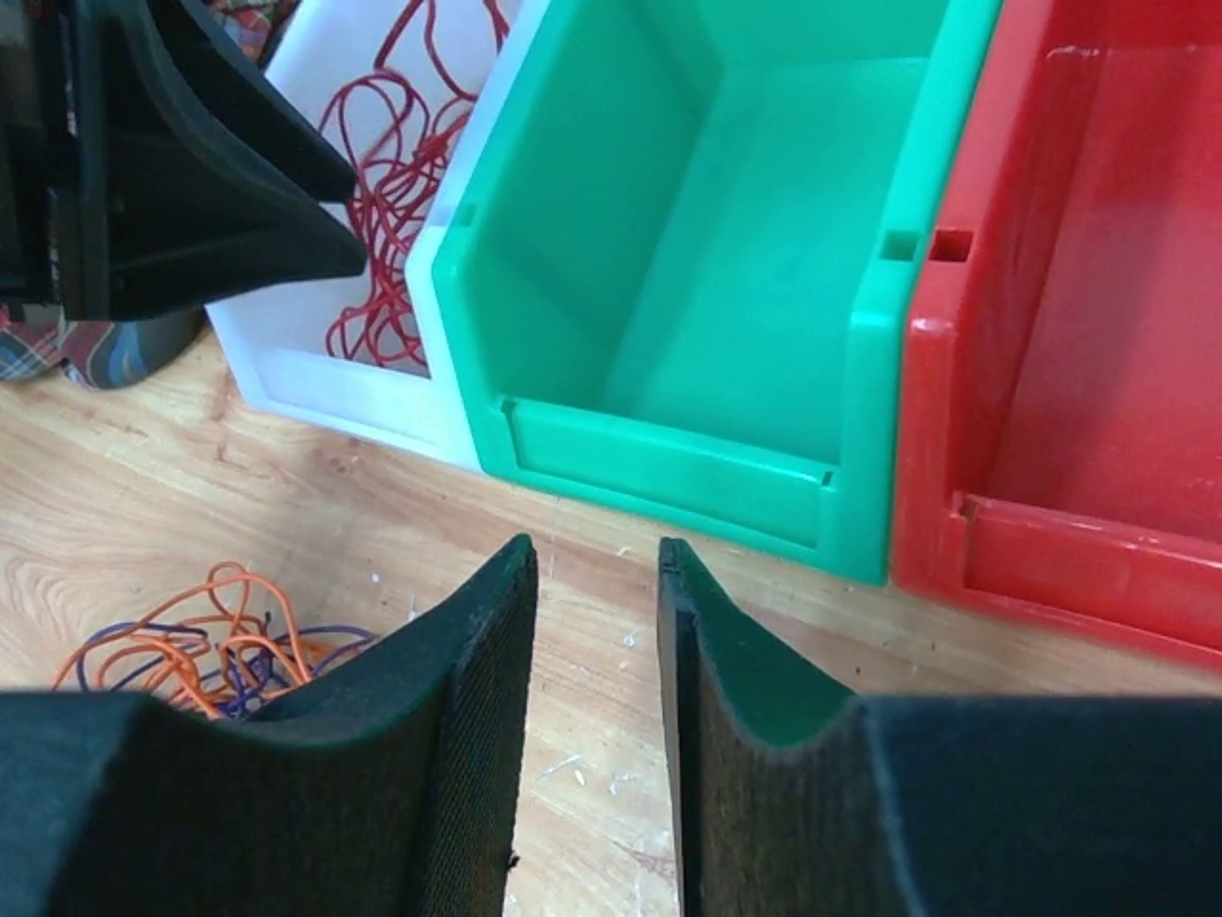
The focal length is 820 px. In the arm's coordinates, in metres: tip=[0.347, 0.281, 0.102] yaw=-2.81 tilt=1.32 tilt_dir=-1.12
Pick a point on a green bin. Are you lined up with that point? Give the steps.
Green bin: at (688, 224)
Where the gripper would land if it went straight down: (752, 646)
Error right in the picture: about -0.012 m
Error up in the picture: about 0.141 m
Picture right, in the arm's axes = (cos(yaw), sin(yaw)) = (cos(-2.81), sin(-2.81)) = (-0.946, -0.326)
Picture up, in the arm's axes = (-sin(yaw), cos(yaw)) = (0.326, -0.946)
Move = error right * picture right + error up * picture up = -0.012 * (-0.946, -0.326) + 0.141 * (0.326, -0.946) = (0.057, -0.129) m
New position = tip + move = (0.347, 0.281) + (0.057, -0.129) = (0.404, 0.152) m
Distance to move = sqrt(0.057^2 + (-0.129)^2) = 0.141 m
Lined up (within 0.02 m)? 0.141 >= 0.02, so no
